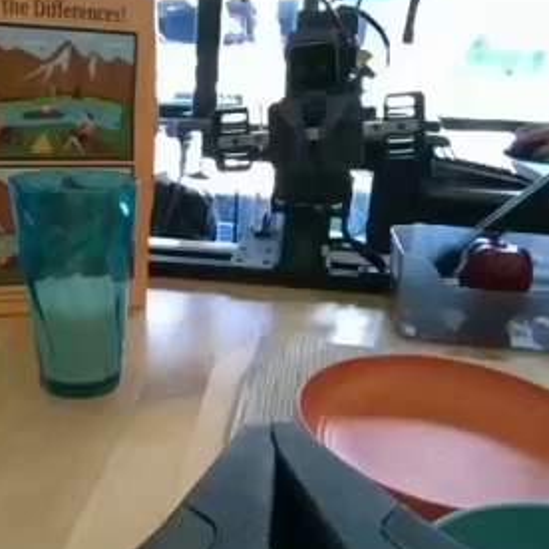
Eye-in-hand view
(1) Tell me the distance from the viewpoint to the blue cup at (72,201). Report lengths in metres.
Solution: approximately 0.423 metres
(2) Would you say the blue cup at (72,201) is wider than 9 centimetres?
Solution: no
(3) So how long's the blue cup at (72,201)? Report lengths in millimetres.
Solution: approximately 169 millimetres
